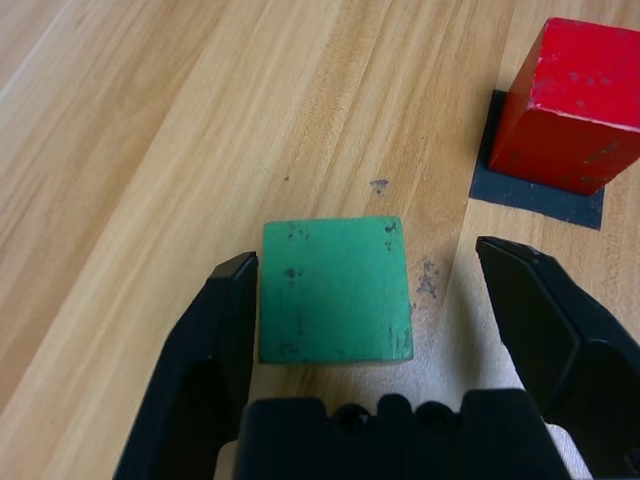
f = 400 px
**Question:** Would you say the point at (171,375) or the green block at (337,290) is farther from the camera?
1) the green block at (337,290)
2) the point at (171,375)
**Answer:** 1

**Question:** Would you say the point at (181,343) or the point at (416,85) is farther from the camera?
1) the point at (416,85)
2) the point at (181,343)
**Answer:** 1

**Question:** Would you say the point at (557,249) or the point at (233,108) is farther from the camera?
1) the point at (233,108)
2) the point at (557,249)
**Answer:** 1

